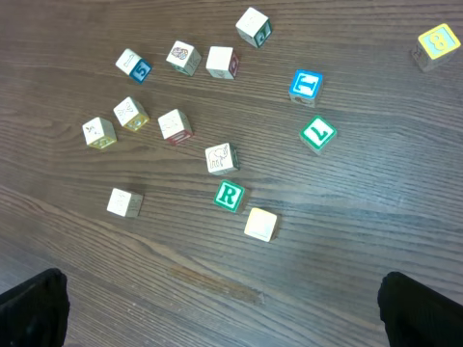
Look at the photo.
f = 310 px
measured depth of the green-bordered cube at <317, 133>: 33.7 cm.
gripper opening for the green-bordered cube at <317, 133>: 2.8 cm.
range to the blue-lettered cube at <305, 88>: 34.8 cm.
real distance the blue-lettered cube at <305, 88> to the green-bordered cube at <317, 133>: 5.4 cm.
